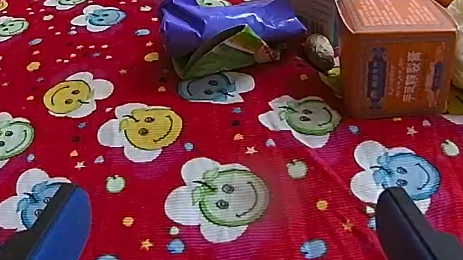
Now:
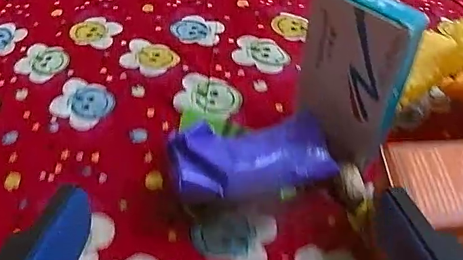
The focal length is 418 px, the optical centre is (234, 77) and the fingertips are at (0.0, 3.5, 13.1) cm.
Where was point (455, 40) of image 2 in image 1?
out of view
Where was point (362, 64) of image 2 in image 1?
out of view
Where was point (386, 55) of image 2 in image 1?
out of view
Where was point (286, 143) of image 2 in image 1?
[258, 8]
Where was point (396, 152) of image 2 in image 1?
out of view
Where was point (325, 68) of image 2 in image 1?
out of view
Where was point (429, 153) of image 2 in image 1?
out of view
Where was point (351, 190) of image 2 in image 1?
[319, 51]
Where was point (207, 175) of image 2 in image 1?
[187, 22]
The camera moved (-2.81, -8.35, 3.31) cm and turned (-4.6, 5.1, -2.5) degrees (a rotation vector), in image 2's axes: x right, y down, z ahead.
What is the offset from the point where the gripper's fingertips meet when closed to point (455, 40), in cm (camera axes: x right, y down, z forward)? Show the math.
In image 1: out of view, so can't triangulate
Estimated depth: about 22.6 cm
Right of the camera: about 13.3 cm
Down from the camera: about -2.2 cm
From the fingertips = (right, down, depth) - fingertips = (13.3, -2.2, 22.6) - (0.0, 3.5, 13.1) = (13.3, -5.7, 9.5) cm
Is that point where the fingertips would close? no
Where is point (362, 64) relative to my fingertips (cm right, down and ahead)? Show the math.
In image 1: out of view, so can't triangulate
Estimated depth: about 17.4 cm
Right of the camera: about 5.5 cm
Down from the camera: about -0.6 cm
From the fingertips = (right, down, depth) - fingertips = (5.5, -0.6, 17.4) - (0.0, 3.5, 13.1) = (5.5, -4.1, 4.3) cm
Is that point where the fingertips would close? no
